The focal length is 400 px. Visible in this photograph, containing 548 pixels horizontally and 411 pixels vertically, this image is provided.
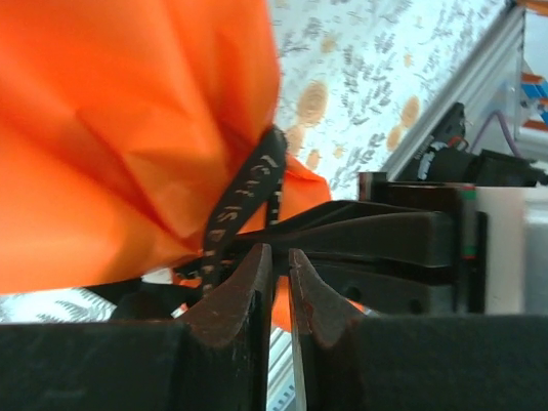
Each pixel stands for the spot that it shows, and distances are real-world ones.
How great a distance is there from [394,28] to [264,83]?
25.3 cm

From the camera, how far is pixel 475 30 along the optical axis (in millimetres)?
532

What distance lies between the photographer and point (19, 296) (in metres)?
0.243

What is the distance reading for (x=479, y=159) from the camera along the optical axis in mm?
489

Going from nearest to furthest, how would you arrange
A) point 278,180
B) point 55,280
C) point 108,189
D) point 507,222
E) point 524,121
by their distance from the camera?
point 507,222, point 55,280, point 108,189, point 278,180, point 524,121

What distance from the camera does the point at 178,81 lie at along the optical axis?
0.632 ft

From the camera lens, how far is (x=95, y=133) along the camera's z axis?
7.77 inches

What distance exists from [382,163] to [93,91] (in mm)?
366

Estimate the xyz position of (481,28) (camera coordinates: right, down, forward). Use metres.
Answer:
(0.285, -0.243, 0.542)

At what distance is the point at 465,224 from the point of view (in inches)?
6.33

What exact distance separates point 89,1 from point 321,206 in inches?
6.19

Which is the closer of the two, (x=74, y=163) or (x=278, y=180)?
(x=74, y=163)

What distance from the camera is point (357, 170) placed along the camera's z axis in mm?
451

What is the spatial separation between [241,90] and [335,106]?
18.7 cm

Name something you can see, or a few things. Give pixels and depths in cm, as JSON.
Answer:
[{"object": "ribbon", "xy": [250, 188], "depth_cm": 22.8}, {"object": "paper", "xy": [107, 111], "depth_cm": 19.3}]

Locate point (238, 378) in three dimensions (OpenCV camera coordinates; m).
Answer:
(-0.006, 0.028, 0.065)

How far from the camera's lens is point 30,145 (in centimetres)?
17.7

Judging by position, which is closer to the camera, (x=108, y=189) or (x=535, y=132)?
(x=108, y=189)
